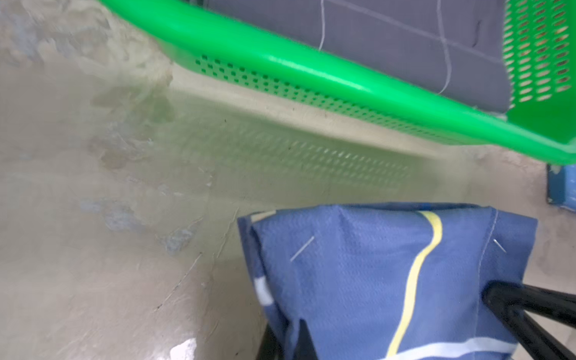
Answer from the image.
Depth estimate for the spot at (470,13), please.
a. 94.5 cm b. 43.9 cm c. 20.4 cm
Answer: c. 20.4 cm
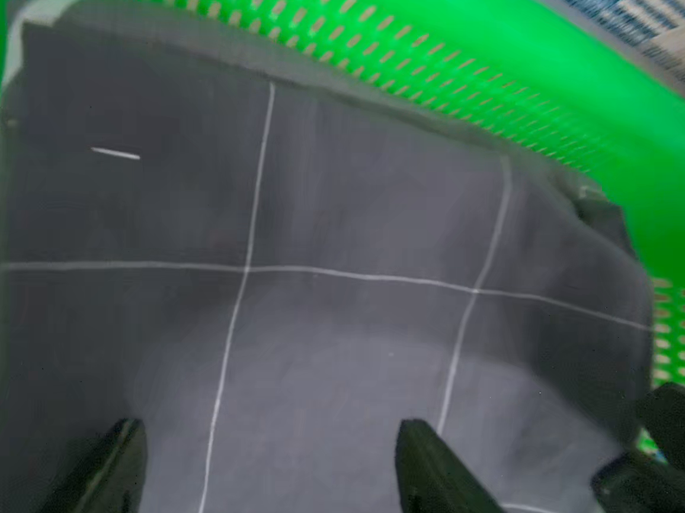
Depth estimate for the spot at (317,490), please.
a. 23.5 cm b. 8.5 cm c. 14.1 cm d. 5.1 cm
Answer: c. 14.1 cm
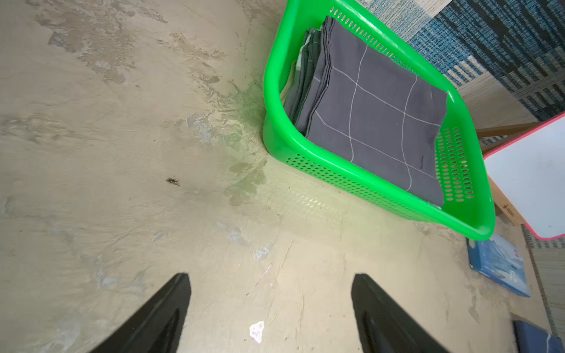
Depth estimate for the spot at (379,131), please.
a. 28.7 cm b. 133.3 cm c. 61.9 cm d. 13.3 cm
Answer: a. 28.7 cm
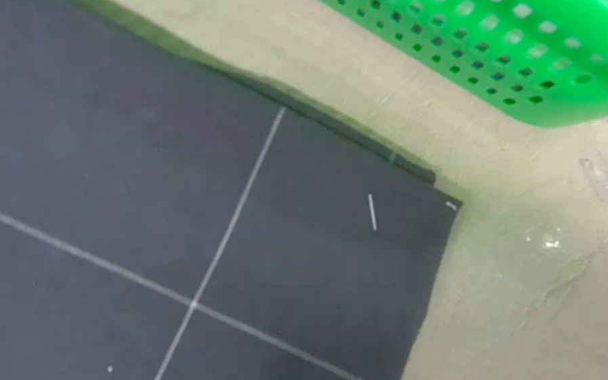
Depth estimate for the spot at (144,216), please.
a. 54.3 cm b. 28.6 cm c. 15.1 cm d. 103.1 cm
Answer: c. 15.1 cm
